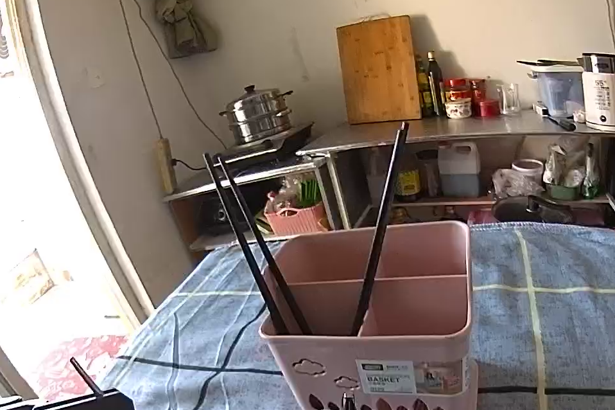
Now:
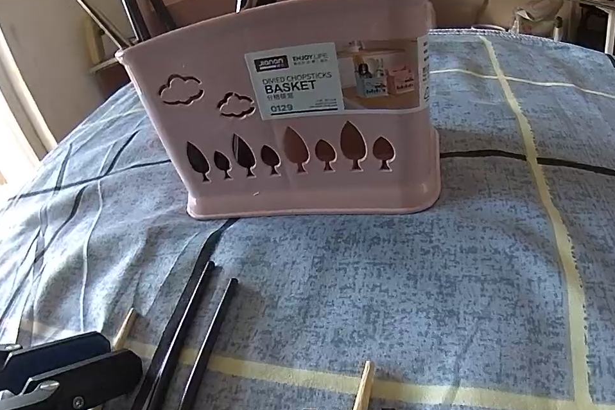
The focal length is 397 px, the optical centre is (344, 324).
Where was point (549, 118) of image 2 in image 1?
[561, 342]
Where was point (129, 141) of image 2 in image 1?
[238, 337]
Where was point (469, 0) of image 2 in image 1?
[508, 140]
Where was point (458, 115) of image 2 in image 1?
[493, 349]
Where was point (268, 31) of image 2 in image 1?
[370, 349]
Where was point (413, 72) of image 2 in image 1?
[459, 376]
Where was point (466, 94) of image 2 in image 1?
[501, 319]
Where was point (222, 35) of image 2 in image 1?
[341, 348]
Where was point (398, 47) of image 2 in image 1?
[451, 366]
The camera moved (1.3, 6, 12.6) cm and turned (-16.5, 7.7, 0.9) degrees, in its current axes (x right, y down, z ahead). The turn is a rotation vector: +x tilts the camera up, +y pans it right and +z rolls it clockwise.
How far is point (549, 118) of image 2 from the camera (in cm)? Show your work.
Same point in image 1: (561, 342)
Lens distortion: too large to triangulate
Depth ≈ 22.9 cm
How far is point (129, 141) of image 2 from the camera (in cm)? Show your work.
Same point in image 1: (238, 337)
Lens distortion: too large to triangulate
Depth ≈ 30.8 cm
